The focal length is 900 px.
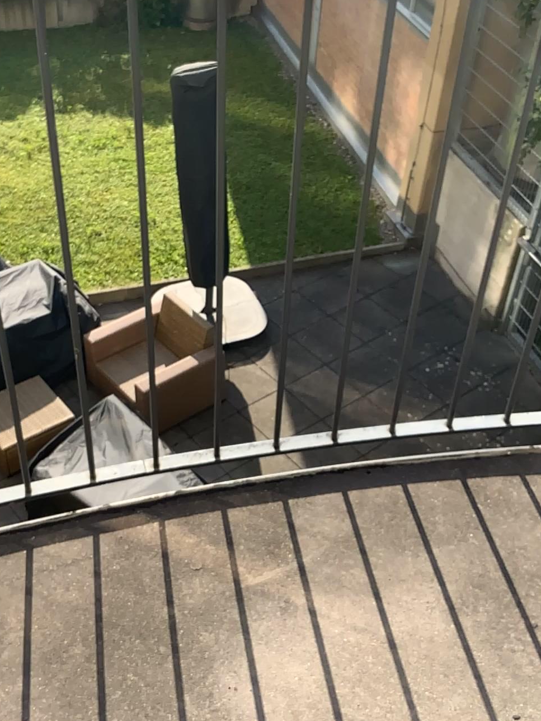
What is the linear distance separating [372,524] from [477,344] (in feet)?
1.34

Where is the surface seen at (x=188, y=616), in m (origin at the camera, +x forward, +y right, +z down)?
(1.60, -0.15, 0.46)

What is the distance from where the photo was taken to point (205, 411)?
178 centimetres

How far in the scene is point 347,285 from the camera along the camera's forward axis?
5.57 feet

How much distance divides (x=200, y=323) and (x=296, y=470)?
16.8 inches

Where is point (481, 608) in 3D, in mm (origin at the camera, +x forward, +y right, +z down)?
(1662, 385, 453)

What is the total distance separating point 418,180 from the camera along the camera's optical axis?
1.50 metres

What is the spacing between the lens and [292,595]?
1.65 metres

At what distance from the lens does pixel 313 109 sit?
1.40m

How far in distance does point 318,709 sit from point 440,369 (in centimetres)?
67

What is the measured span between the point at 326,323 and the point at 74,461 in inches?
22.4

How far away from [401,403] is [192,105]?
757mm

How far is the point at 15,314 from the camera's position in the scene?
4.87ft

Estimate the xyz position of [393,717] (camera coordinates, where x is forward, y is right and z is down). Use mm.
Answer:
(1491, 202, 586)

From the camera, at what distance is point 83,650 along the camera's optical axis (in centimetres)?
154

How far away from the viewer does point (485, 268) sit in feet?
5.48

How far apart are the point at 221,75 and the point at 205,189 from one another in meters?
0.18

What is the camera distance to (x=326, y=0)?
52.1 inches
